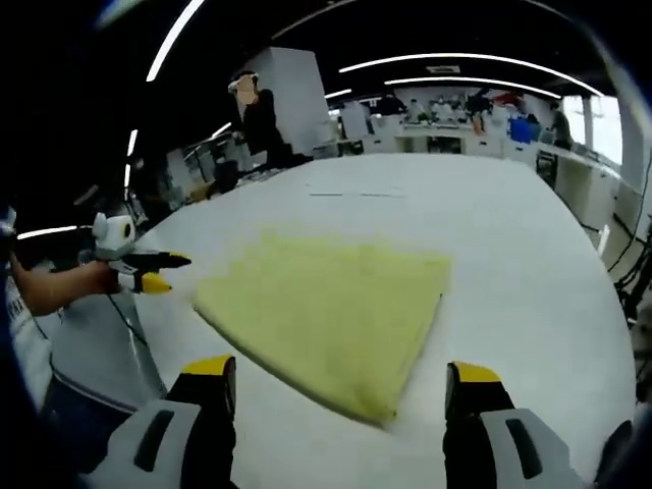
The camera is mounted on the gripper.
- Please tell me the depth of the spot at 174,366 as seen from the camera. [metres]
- 0.212 m.
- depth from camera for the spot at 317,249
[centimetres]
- 34.3 cm.
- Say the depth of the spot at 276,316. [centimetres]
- 25.1 cm.
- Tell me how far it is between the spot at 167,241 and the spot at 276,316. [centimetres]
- 80.6 cm.
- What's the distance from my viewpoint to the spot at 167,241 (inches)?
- 27.8 in.
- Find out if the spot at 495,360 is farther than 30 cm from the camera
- No.
